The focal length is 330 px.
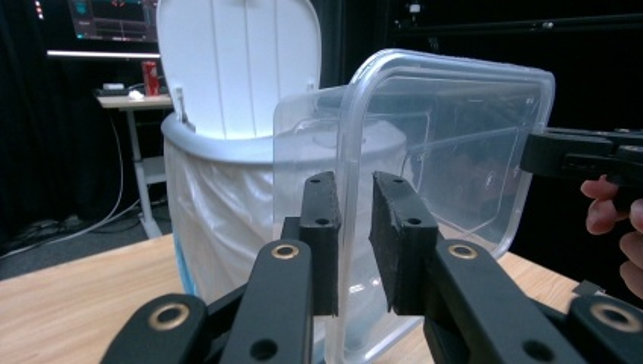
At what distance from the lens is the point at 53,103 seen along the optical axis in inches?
64.59

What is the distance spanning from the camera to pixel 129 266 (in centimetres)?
49.0

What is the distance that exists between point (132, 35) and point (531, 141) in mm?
1851

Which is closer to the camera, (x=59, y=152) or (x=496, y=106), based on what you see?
(x=496, y=106)

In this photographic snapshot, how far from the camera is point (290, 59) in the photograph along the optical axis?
1.168 ft

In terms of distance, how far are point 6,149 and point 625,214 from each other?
224.5 centimetres

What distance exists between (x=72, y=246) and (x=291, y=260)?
202.0cm

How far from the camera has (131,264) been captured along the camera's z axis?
49.3 cm

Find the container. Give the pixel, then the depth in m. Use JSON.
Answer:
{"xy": [446, 137], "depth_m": 0.188}

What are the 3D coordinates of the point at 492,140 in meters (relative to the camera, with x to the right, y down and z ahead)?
(0.107, -0.027, 0.206)

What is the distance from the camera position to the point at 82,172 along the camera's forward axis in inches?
70.24

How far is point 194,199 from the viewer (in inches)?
9.09

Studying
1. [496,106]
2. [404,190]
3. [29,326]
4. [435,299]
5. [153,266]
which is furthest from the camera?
[153,266]

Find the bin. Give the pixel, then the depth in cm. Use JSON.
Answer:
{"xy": [229, 91], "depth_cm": 32.7}

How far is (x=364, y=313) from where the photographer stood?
0.543ft

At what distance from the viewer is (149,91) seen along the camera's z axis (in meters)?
1.433

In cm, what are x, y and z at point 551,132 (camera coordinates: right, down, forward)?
(13.7, -3.0, 19.6)

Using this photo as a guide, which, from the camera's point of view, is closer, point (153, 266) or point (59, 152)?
point (153, 266)

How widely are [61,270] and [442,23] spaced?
148.8 cm
